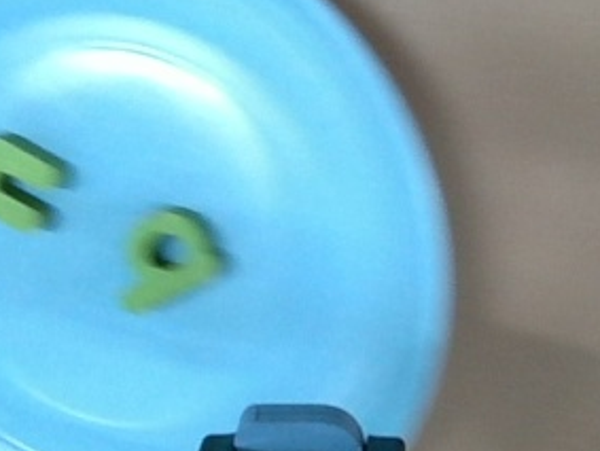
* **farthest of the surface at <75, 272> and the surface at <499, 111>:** the surface at <75, 272>
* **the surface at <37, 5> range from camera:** 23 cm
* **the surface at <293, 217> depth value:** 23 cm
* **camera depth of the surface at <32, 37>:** 23 cm
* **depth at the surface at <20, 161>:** 24 cm
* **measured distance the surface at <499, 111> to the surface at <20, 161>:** 13 cm
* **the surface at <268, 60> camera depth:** 22 cm
